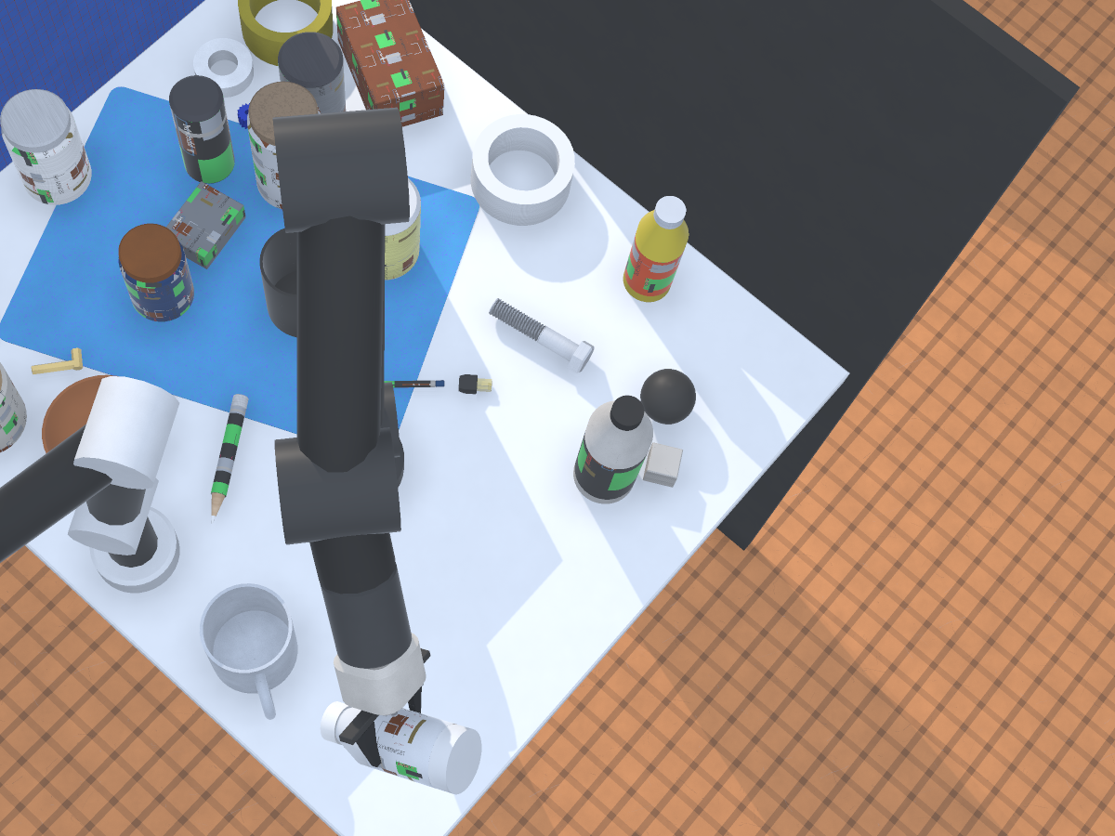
Estimate how far from the lens the jar @ x=155, y=272 is. Give it in m. A rough figure will do.
1.6 meters.
Could you estimate how far the marker @ x=228, y=452 is from the camera? Give it in m. A rough figure will do.
1.6 meters.
From the camera, how far is the box @ x=206, y=223? Give it in m. A rough figure will do.
1.7 meters.
